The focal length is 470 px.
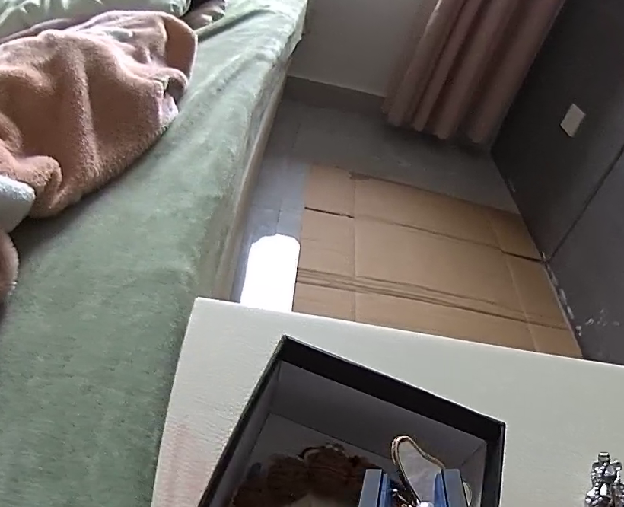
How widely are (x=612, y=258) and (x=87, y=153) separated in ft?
3.372

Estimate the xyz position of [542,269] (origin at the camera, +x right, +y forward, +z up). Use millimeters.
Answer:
(624, 1172, -26)

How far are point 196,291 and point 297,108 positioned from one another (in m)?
1.427

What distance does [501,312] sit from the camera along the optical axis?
99.4 centimetres

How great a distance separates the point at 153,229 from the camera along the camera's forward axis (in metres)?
0.318

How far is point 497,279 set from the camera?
3.568ft

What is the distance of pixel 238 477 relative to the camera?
0.549 ft

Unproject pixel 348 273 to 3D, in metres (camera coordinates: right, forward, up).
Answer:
(0.078, 0.995, -0.043)

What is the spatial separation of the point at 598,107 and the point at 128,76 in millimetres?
1163

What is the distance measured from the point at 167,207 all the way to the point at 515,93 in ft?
4.958

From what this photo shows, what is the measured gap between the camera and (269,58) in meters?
0.700

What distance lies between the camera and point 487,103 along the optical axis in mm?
1504

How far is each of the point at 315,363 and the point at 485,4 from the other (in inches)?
57.43

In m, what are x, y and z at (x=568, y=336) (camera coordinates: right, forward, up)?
(0.603, 0.974, -0.178)

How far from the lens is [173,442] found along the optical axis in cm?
20.1

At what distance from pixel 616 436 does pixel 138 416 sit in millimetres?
295

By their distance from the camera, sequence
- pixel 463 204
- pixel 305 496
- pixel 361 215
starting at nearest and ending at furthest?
pixel 305 496 → pixel 361 215 → pixel 463 204

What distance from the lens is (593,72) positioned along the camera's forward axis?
3.622ft

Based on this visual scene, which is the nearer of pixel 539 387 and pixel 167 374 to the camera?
pixel 167 374

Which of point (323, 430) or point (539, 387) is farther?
point (539, 387)

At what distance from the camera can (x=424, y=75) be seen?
4.695 ft

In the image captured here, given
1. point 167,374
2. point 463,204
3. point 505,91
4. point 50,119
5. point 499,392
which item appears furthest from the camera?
point 505,91

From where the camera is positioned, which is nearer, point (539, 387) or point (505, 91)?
point (539, 387)
